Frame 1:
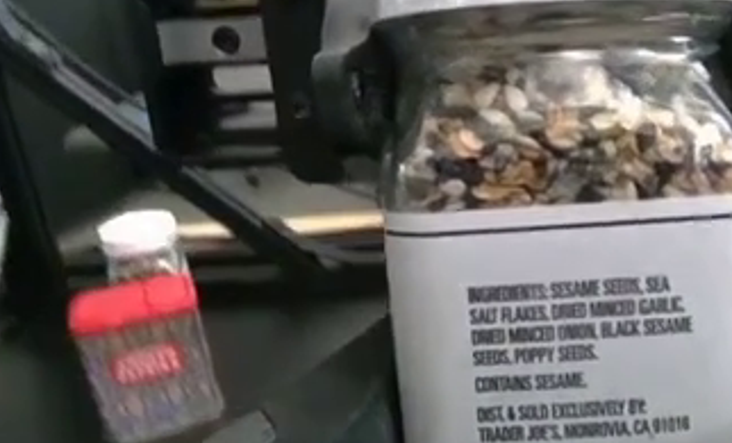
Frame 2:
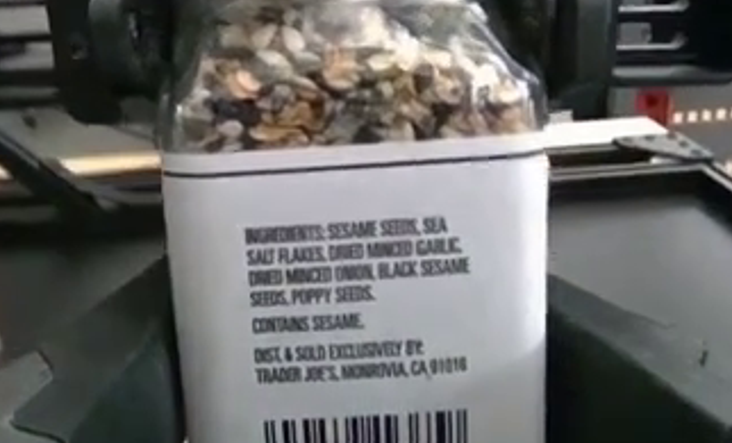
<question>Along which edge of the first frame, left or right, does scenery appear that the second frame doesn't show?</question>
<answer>left</answer>
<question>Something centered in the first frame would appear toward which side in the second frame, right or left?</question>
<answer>left</answer>
